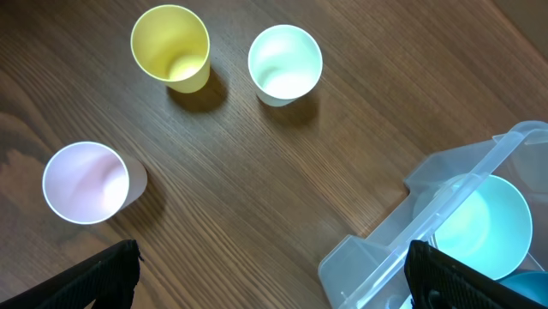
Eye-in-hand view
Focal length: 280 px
The Euclidean distance from the gripper fingertips to the yellow cup is 30.1 centimeters.
The left/right gap between the gripper fingers and the blue bowl at (x=527, y=283) measures 29.4 centimeters right.
In end-effector coordinates, the vertical delta from the gripper's pointing axis to the blue bowl at (x=527, y=283) is 20.1 centimeters down.
The blue bowl at (x=527, y=283) lies at roughly 31.9 centimeters from the camera.
